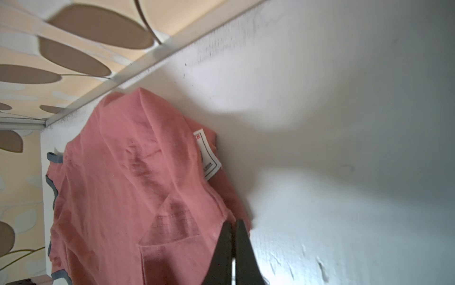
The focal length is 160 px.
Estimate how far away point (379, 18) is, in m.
0.092
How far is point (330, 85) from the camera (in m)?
0.104
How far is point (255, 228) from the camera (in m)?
0.133
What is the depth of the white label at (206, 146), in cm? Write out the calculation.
Physical span ~ 3.9 cm
Edge pixels: (202, 129), (214, 175)
Apparent span = sqrt((214 - 202)**2 + (175 - 129)**2) = 48 px
Depth = focal length * physical span / apparent span = 160 * 3.9 / 48 = 13.0 cm
